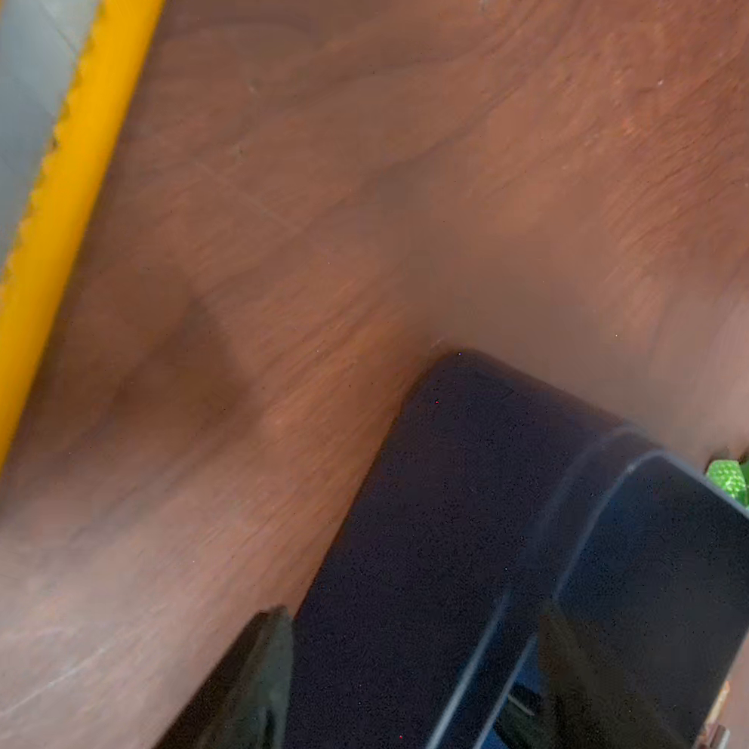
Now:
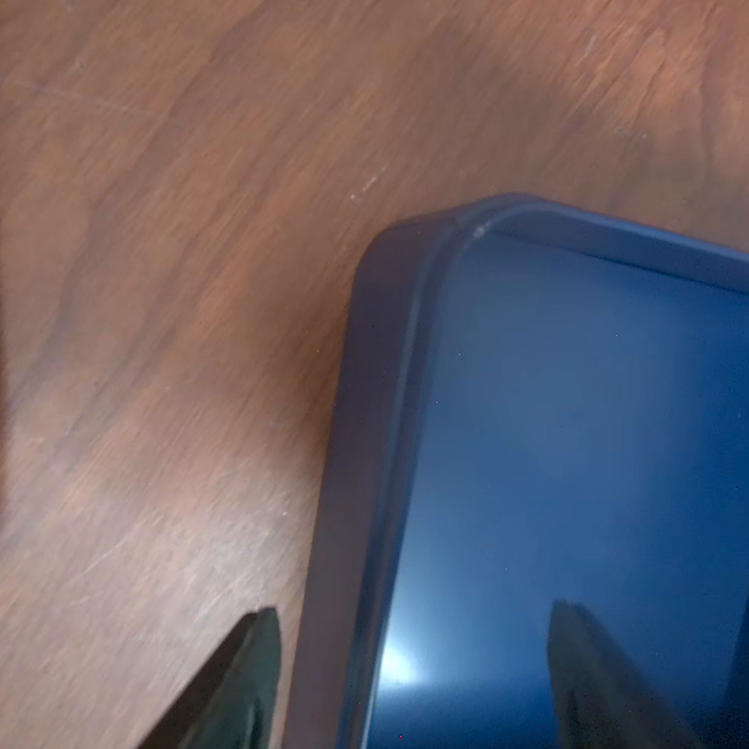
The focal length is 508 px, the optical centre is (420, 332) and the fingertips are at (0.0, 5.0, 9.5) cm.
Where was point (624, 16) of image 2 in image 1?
[636, 259]
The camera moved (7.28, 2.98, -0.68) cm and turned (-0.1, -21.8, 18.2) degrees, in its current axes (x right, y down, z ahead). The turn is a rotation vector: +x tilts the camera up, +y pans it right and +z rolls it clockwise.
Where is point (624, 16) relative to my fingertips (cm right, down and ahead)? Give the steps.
Same point in image 1: (636, 259)
Lens distortion: small
Without the rotation = (636, 259) rotated by (0.1, 21.8, -18.2) degrees = (871, 120)
Parallax in x = 871 - 624 = 247 px
Pixels from centre = 871 - 420 = 451 px
Depth = (focal length * move right - pixels from centre * move ahead) / parallax = (508 * 7.28 - 451 * (-0.68)) / 247 = (3698.24 - (-306.68)) / 247 = 4004.92 / 247 = 16.2 cm
Right of the camera ≈ 6.5 cm
Down from the camera ≈ -9.5 cm
From the fingertips = (right, down, depth) - fingertips = (6.5, -9.5, 16.2) - (0.0, 5.0, 9.5) = (6.5, -14.5, 6.7) cm
Between the fingers? no
